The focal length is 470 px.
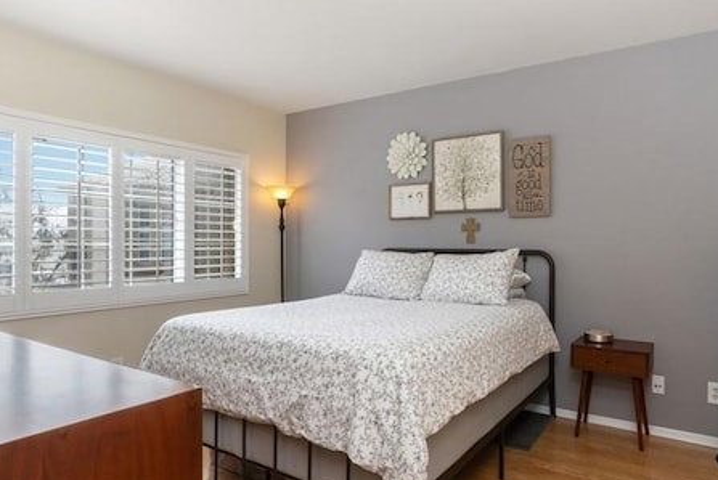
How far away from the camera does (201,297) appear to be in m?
4.05

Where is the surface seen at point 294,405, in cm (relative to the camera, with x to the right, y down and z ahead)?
(-24, 63, 179)

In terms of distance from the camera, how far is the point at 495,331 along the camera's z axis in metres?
2.30

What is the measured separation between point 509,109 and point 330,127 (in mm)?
1730

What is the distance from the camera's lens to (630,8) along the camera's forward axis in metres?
2.48

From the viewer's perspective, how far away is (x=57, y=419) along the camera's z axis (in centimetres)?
84

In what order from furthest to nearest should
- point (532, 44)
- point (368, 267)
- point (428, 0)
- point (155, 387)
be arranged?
point (368, 267) → point (532, 44) → point (428, 0) → point (155, 387)

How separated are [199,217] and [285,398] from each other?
8.53 feet

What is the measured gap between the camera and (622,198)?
295cm

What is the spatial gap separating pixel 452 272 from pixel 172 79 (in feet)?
8.62

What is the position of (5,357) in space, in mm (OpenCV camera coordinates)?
(-912, 307, 1300)

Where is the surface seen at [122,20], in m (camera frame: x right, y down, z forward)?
(-1.34, -1.26, 2.87)

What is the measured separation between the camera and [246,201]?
14.5 ft

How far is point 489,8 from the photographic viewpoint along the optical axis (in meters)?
2.55

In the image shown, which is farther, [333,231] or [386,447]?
[333,231]

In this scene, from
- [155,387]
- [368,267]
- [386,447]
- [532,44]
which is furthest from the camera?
[368,267]

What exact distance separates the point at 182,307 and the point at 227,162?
1.30 meters

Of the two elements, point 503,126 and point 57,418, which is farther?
point 503,126

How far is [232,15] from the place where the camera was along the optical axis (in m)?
2.76

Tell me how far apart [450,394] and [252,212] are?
124 inches

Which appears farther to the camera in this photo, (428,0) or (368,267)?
(368,267)

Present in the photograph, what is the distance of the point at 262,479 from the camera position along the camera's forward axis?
89.4 inches

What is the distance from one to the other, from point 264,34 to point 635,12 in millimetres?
2153
